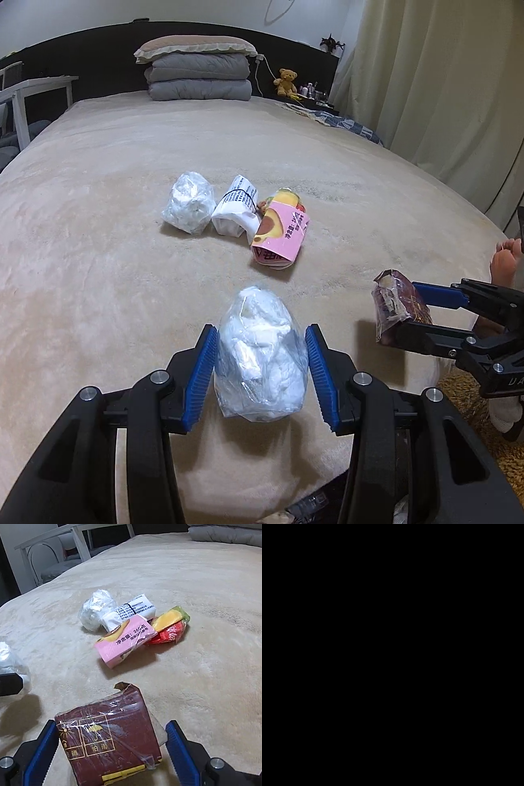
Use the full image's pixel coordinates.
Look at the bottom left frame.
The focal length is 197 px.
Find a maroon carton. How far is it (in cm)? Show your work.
Location: (110, 745)
Edge pixels: (65, 752), (153, 719)
Size in pixels = sqrt((153 - 65)^2 + (752 - 719)^2) = 94 px
Real size: about 5.2 cm
Depth = focal length * real size / size in pixels = 197 * 5.2 / 94 = 10.9 cm
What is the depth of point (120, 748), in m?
0.10
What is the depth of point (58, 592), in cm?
42.9
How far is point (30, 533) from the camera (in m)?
1.48
